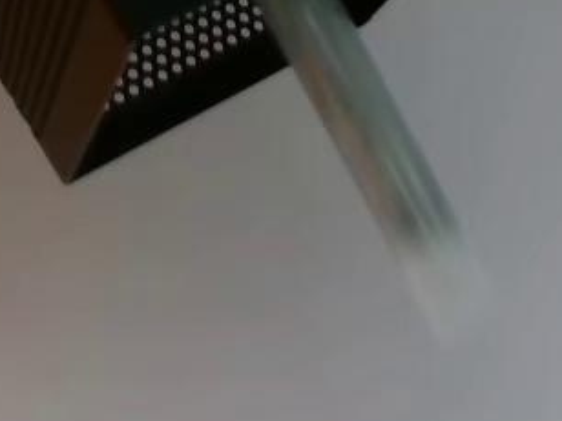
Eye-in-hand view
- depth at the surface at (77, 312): 29 centimetres
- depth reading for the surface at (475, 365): 32 centimetres
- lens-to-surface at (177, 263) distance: 30 centimetres
